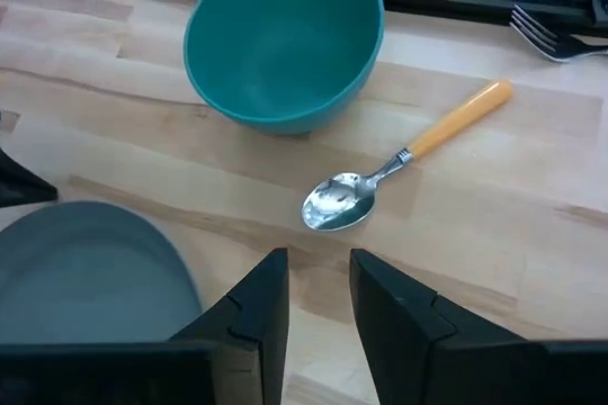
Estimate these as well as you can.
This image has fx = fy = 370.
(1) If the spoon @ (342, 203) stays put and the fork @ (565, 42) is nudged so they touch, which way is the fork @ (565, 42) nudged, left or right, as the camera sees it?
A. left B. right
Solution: A
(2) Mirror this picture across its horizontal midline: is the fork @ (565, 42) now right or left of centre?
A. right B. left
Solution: A
